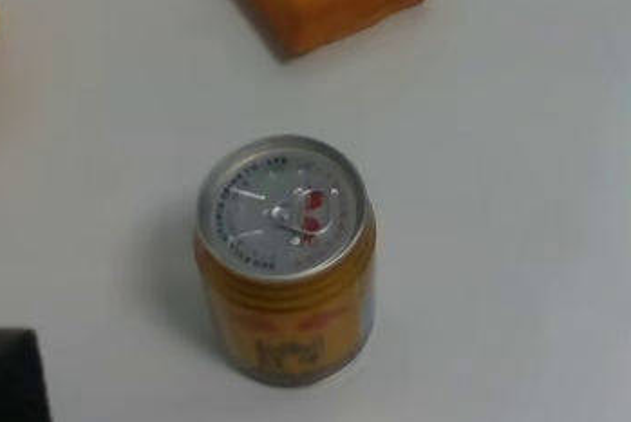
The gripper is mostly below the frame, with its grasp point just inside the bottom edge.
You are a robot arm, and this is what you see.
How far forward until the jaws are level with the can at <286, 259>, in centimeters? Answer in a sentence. In the pointing direction, the distance still to close between the jaws and the can at <286, 259> is 23.0cm.
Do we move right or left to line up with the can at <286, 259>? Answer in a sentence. To grasp the can at <286, 259>, the jaws have to slide left.
